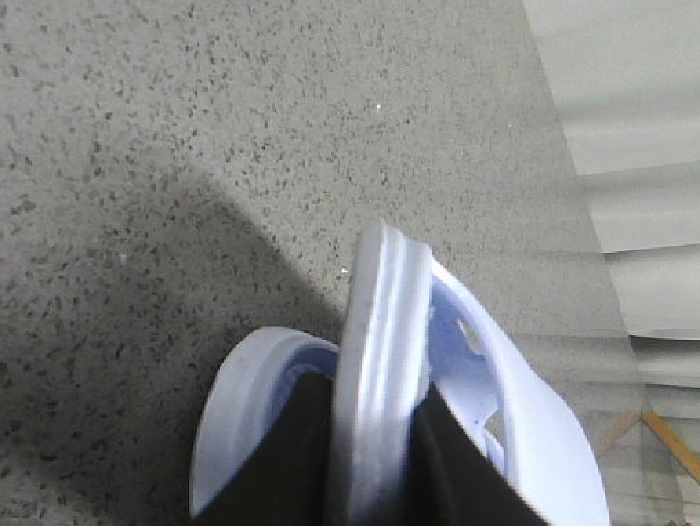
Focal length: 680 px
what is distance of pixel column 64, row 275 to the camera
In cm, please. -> ~16.9 cm
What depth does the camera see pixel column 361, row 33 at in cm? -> ~29.6 cm
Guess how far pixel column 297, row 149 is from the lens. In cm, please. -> ~25.4 cm
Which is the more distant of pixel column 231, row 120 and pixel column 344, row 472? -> pixel column 231, row 120
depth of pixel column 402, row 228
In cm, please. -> ~32.6 cm
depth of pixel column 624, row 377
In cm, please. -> ~83.1 cm
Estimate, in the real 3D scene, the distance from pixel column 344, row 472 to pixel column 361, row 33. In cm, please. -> ~23.9 cm
